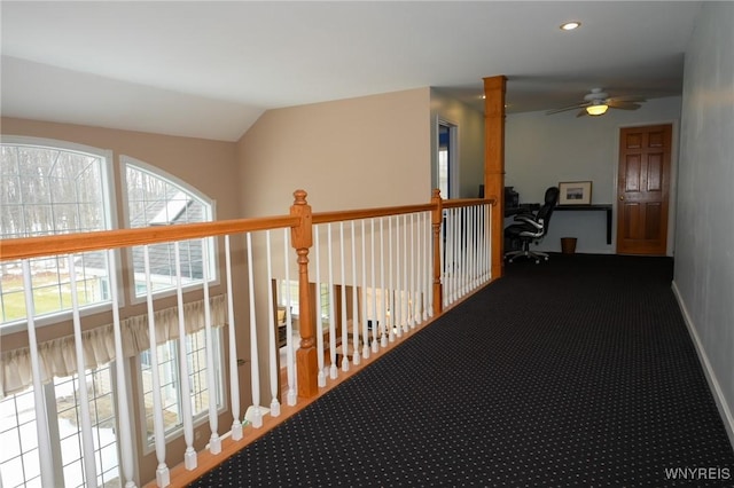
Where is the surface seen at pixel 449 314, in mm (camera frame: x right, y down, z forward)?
(653, 562, 3641)

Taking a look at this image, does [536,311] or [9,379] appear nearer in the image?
[536,311]

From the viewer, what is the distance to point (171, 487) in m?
1.58

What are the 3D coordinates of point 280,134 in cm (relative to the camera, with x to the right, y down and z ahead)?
(-130, -164, 686)

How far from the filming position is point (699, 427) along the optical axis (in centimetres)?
189

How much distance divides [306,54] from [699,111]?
10.1 ft

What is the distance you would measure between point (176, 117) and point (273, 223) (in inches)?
192

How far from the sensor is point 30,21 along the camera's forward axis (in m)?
3.21

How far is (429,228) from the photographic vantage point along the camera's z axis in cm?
400

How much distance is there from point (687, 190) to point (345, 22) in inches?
114

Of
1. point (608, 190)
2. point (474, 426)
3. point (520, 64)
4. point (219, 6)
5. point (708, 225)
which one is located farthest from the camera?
point (608, 190)

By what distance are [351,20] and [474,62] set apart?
1.59 metres

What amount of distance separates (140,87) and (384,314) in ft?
13.7

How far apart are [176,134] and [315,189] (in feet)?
7.03

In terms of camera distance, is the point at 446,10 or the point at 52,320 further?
the point at 52,320

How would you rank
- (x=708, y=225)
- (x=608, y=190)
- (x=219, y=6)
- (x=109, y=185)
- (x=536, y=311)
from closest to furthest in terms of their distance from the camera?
(x=708, y=225) < (x=219, y=6) < (x=536, y=311) < (x=109, y=185) < (x=608, y=190)

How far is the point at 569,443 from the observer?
1.80 m

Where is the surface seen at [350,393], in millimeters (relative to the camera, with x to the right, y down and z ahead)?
(-83, 751, 2293)

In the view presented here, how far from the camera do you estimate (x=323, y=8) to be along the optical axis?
10.2ft

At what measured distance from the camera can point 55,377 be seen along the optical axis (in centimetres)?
523

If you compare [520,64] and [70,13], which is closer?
[70,13]

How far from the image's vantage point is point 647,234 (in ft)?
22.0

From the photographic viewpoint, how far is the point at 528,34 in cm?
366
